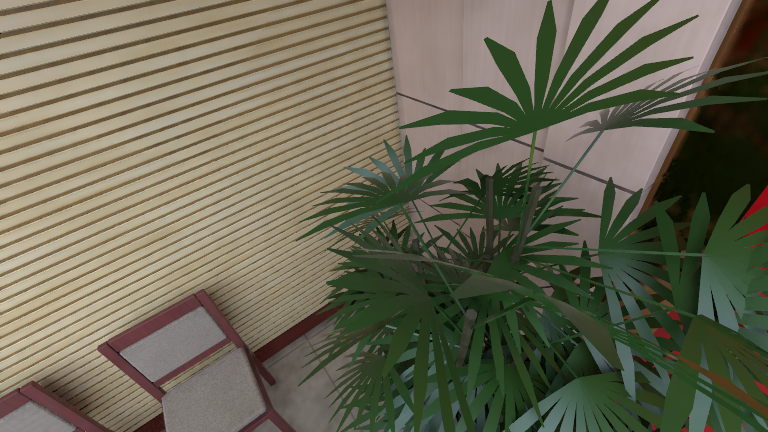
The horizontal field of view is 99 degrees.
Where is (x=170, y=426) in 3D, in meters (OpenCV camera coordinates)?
(-0.957, 0.943, 1.466)

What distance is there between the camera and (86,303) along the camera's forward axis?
1346 millimetres

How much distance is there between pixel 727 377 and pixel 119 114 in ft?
5.218

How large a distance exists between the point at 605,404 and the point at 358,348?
0.593 meters

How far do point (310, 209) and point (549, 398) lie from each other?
144.4cm

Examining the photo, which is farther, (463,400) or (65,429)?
(65,429)

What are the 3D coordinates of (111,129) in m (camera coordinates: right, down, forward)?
(-0.941, -0.299, 1.130)

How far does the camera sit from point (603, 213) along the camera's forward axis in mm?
698

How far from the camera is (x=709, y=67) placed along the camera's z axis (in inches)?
28.87

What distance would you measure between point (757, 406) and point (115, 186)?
1.594 metres

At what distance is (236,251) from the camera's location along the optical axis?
64.61 inches

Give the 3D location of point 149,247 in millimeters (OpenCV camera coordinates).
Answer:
(-994, 134, 1387)

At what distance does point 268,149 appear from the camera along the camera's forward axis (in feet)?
4.910

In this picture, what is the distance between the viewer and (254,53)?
1276 mm

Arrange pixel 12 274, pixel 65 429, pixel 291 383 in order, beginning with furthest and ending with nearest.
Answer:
pixel 291 383, pixel 65 429, pixel 12 274

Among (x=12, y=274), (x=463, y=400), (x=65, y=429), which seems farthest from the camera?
(x=65, y=429)

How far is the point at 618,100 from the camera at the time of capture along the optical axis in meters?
0.448

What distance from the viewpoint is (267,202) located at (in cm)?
161.4

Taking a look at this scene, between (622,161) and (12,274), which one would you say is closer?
(622,161)

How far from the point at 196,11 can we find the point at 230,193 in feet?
2.301

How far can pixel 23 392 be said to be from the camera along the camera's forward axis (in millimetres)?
1255

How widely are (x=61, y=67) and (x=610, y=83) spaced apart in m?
1.419

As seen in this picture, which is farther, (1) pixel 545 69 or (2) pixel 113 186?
(2) pixel 113 186
